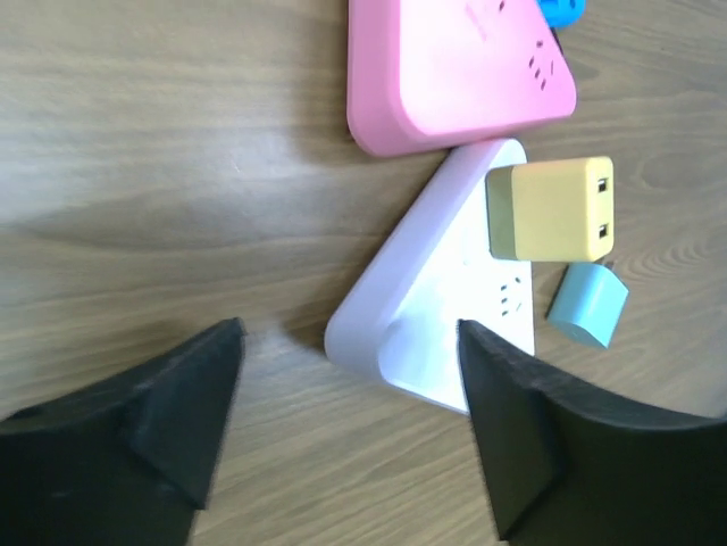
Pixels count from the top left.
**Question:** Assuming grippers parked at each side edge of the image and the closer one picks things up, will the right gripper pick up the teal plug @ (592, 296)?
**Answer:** yes

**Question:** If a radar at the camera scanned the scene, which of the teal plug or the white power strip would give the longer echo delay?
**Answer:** the teal plug

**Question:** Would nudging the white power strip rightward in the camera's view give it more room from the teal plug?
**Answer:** no

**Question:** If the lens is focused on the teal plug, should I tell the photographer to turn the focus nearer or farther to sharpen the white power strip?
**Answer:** nearer

